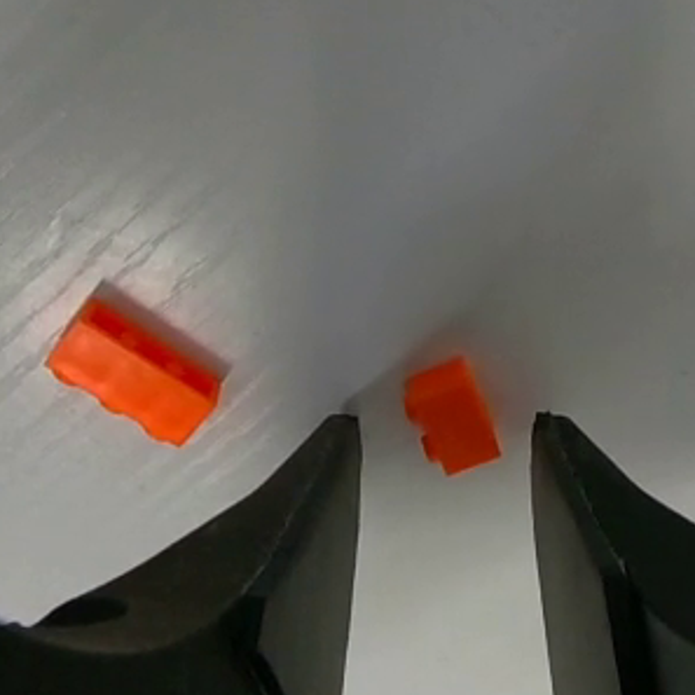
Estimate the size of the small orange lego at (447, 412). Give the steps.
True size ~ 1.7 cm
Edge pixels: (428, 370), (473, 466)
Apparent size = sqrt((473 - 428)**2 + (466 - 370)**2) = 106 px
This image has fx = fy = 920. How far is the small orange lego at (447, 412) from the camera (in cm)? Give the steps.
Depth = focal length * true size / apparent size = 920 * 1.7 / 106 = 14.8 cm
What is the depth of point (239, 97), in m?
0.127
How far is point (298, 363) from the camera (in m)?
0.145
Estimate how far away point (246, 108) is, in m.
0.128
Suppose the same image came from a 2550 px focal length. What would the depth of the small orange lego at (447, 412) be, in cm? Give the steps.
Depth = focal length * true size / apparent size = 2550 * 1.7 / 106 = 40.9 cm
